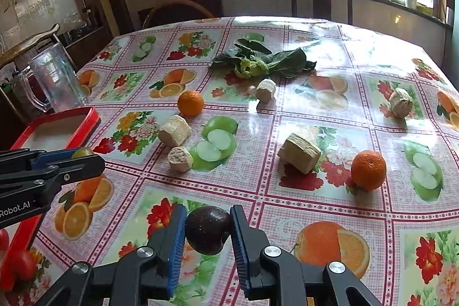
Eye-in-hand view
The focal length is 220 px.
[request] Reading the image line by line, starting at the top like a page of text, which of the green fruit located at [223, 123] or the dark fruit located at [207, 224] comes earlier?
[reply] the green fruit
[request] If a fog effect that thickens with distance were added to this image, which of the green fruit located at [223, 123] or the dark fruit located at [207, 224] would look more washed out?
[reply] the green fruit
